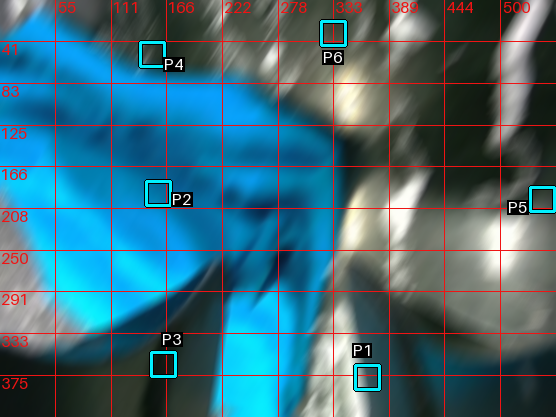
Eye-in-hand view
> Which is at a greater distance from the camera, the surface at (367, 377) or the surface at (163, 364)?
the surface at (367, 377)
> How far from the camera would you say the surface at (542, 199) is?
about 13.8 cm
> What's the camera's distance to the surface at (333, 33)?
about 15.2 cm
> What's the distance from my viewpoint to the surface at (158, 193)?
about 17.8 cm
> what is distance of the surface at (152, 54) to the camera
about 20.3 cm
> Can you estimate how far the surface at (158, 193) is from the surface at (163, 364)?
about 11.4 cm
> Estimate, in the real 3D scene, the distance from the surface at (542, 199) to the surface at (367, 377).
about 9.2 cm
